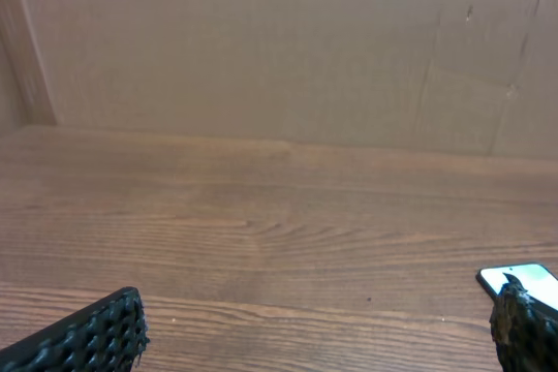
Looking at the image, is the phone situated on the gripper's left or right? Answer: right
Robot self-check: advance 0.3 m in gripper direction; still short of the phone? Answer: nope
